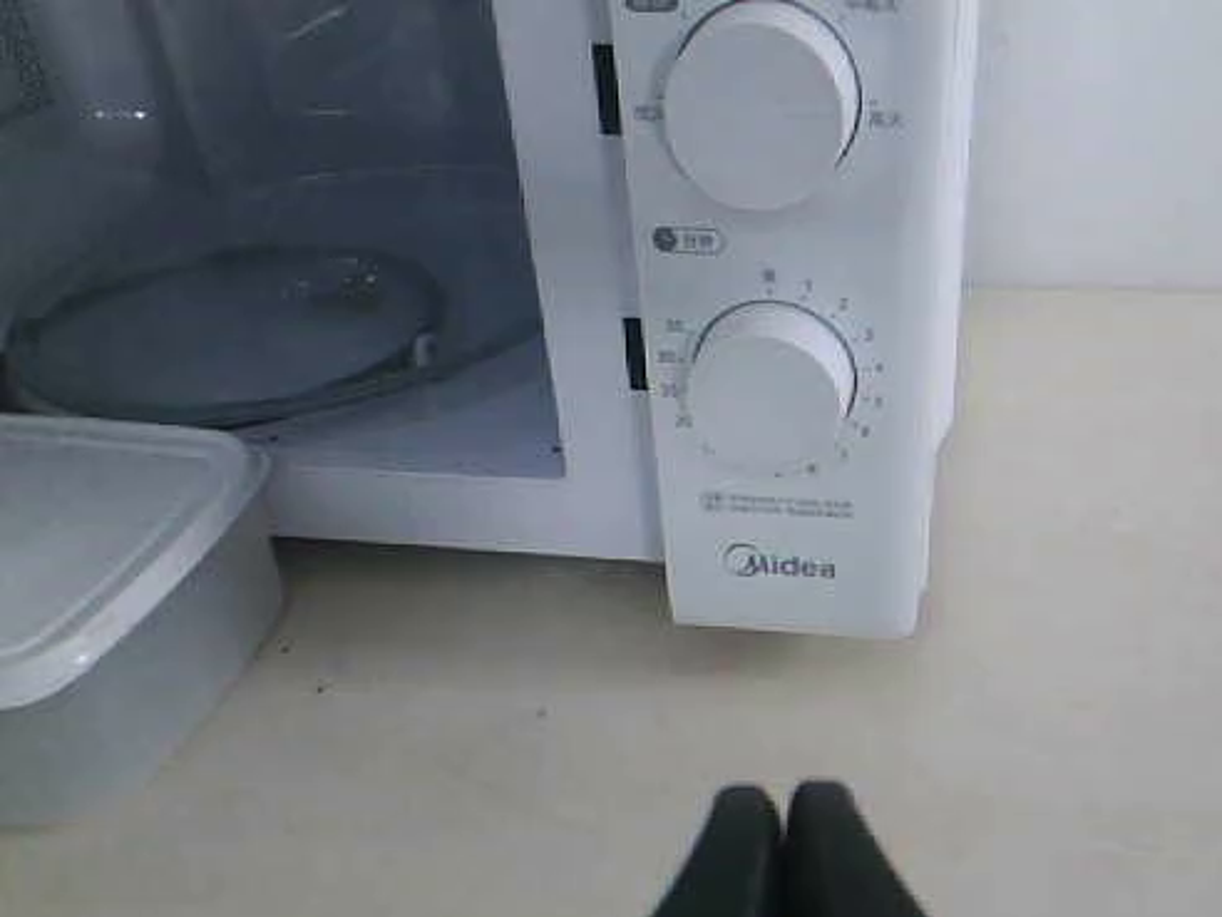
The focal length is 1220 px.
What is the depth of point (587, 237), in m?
0.344
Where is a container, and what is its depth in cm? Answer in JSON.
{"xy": [113, 572], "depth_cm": 35.2}
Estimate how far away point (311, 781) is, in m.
0.371
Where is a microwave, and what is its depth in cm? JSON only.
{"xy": [796, 249], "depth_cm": 31.2}
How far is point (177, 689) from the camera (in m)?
0.376
